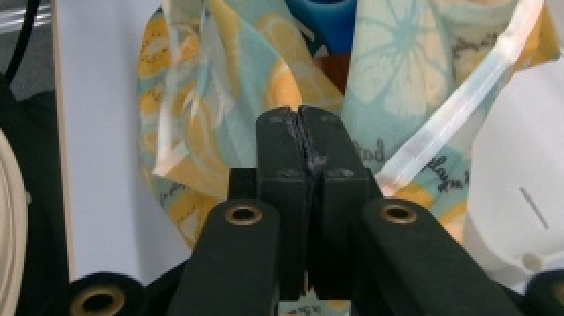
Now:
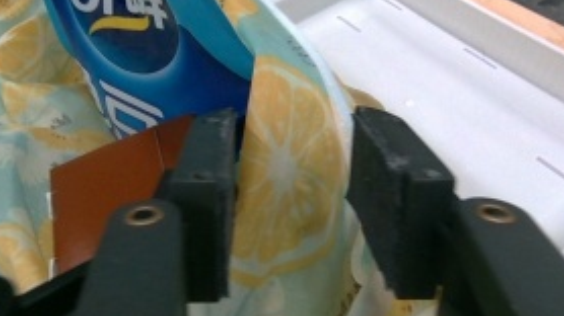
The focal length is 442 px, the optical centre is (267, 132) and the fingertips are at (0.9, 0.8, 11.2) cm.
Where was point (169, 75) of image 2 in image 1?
[337, 10]
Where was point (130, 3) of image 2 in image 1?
out of view
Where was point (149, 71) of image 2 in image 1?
[318, 2]
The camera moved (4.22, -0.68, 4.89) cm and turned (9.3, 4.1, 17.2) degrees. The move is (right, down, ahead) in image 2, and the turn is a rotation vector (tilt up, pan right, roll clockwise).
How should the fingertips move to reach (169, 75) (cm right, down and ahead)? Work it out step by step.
Same point in image 1: (337, 10)
Lens distortion: small
With the camera's turn undone = (337, 10) rotated by (-9.3, -4.1, -17.2) degrees = (276, 74)
Disparity in x = 276 - 169 = 107 px
Pixels from centre = 276 - 267 = 9 px
Depth = (focal length * move right - pixels from centre * move ahead) / disparity = (442 * 4.22 - 9 * 4.89) / 107 = (1865.24 - 44.01) / 107 = 1821.23 / 107 = 17.0 cm
Right of the camera = (x - centre x) * depth / focal length = (169 - 267) * 17.0 / 442 = -3.8 cm
Down from the camera = (y - centre y) * depth / focal length = (75 - 132) * 17.0 / 442 = -2.2 cm
Offset = (right, down, depth) - fingertips = (-3.8, -2.2, 17.0) - (0.9, 0.8, 11.2) = (-4.7, -3.0, 5.8) cm
If I closed now, would that point be between the fingertips? no
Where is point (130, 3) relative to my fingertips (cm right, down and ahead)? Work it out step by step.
Same point in image 1: out of view, so can't triangulate
Estimated depth: about 16.6 cm
Right of the camera = (x - centre x) * depth / focal length = (130 - 267) * 16.6 / 442 = -5.1 cm
Down from the camera = (y - centre y) * depth / focal length = (3 - 132) * 16.6 / 442 = -4.8 cm
Offset = (right, down, depth) - fingertips = (-5.1, -4.8, 16.6) - (0.9, 0.8, 11.2) = (-6.0, -5.6, 5.4) cm
If I closed now, would that point be between the fingertips? no
